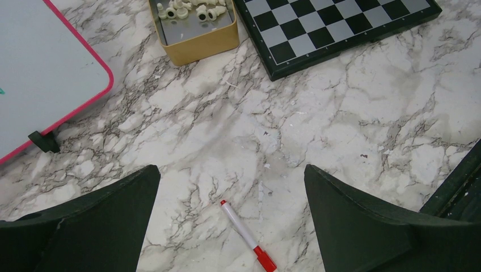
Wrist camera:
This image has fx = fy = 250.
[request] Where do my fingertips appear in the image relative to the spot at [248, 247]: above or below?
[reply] above
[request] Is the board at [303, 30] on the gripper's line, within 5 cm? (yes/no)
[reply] no
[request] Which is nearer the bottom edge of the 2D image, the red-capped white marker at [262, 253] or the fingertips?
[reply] the red-capped white marker at [262, 253]
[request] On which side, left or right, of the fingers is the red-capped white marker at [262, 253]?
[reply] right
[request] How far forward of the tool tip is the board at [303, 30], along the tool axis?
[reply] 28.6 cm
